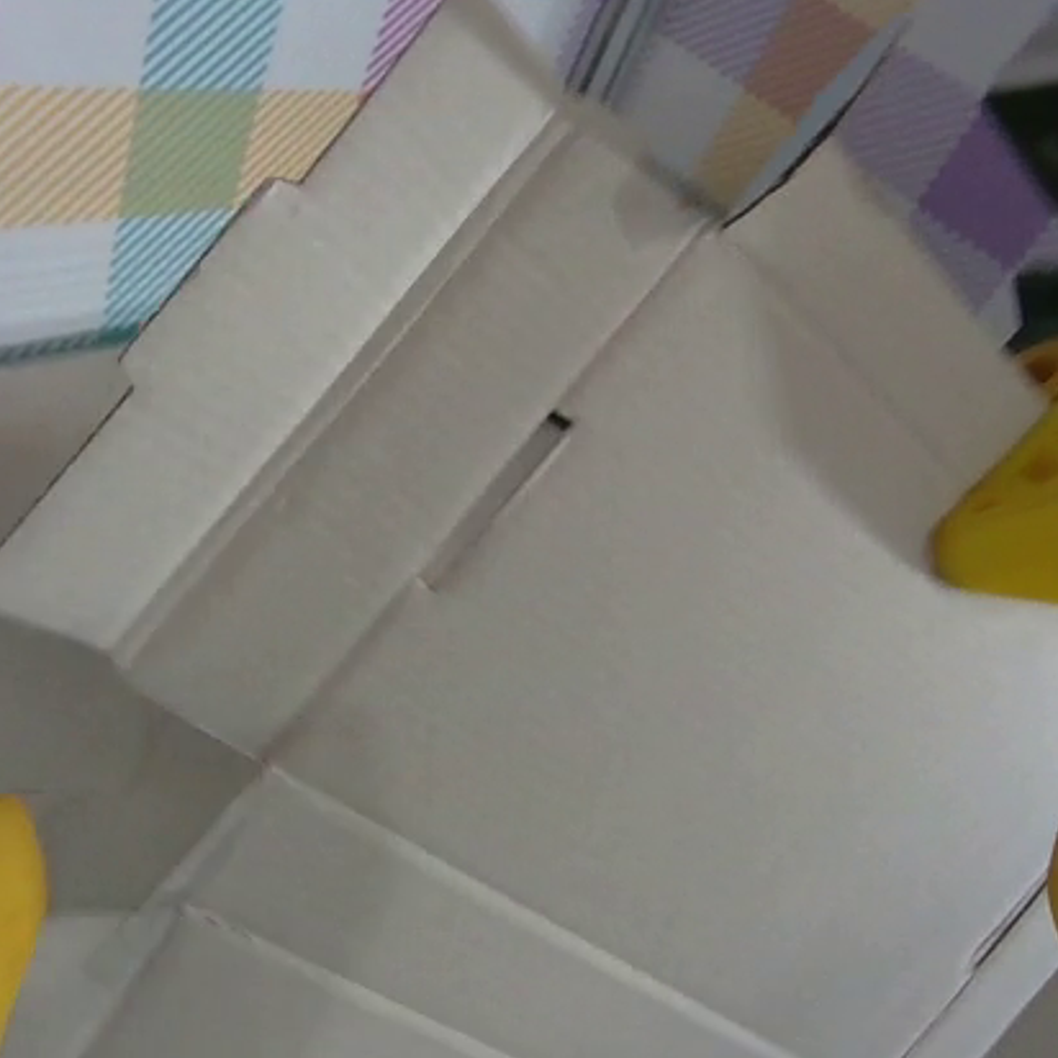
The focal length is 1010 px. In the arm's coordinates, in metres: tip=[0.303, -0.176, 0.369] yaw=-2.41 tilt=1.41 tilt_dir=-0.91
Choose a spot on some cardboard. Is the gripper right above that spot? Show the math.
Cardboard: at (512, 504)
Spot straight below the gripper: below the picture
Gap right in the picture ≈ 0.008 m
Gap up in the picture ≈ 0.093 m
Picture right, in the arm's axes = (cos(yaw), sin(yaw)) = (cos(-2.41), sin(-2.41)) = (-0.744, -0.668)
Picture up, in the arm's axes = (-sin(yaw), cos(yaw)) = (0.668, -0.744)
Move = gap right * picture right + gap up * picture up = 0.008 * (-0.744, -0.668) + 0.093 * (0.668, -0.744) = (0.056, -0.075) m
Target = tip + move = (0.303, -0.176) + (0.056, -0.075) = (0.359, -0.251) m
Length of the move = sqrt(0.056^2 + (-0.075)^2) = 0.094 m
Lined up (within 0.02 m)? 0.094 >= 0.02, so no
